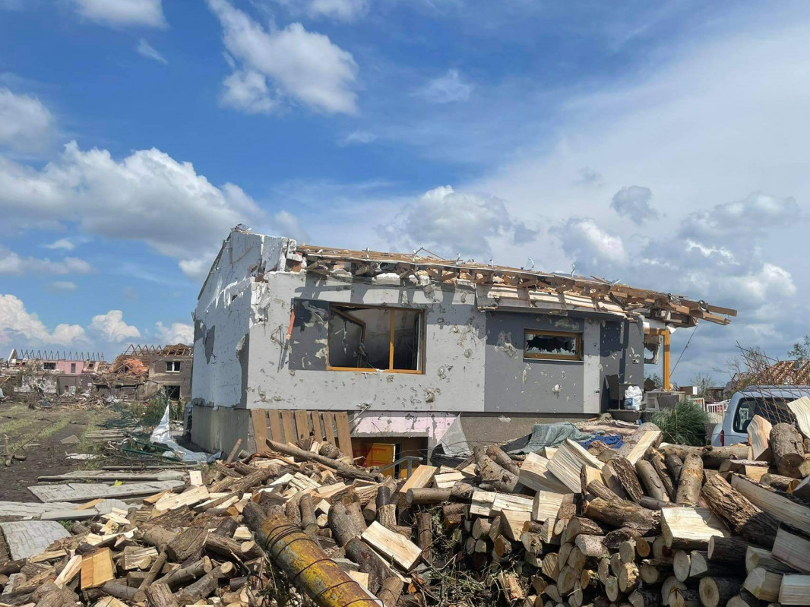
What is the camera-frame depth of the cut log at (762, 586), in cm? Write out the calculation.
Edges: (745, 580), (779, 592)
Physical size parallel to the image plane ≈ 20.1 cm
Size in pixels = √((779 - 745)² + (592 - 580)²) = 36 px
Focal length ≈ 660 px
Distance from the camera = focal length × physical size / size in pixels = 660 × 20.1 / 36 = 368.5 cm
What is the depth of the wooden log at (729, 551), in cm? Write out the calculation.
Edges: (707, 550), (746, 550)
Physical size parallel to the image plane ≈ 23.3 cm
Size in pixels = 746 - 707 = 39 px
Distance from the camera = focal length × physical size / size in pixels = 660 × 23.3 / 39 = 394.3 cm
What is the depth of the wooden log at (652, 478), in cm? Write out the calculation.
Edges: (641, 459), (660, 500)
Physical size parallel to the image plane ≈ 36.7 cm
Size in pixels = √((660 - 641)² + (500 - 459)²) = 45 px
Distance from the camera = focal length × physical size / size in pixels = 660 × 36.7 / 45 = 538.3 cm
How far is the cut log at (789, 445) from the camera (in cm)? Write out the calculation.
Edges: (780, 422), (780, 465)
Physical size parallel to the image plane ≈ 33.2 cm
Size in pixels = 465 - 422 = 43 px
Distance from the camera = focal length × physical size / size in pixels = 660 × 33.2 / 43 = 509.6 cm
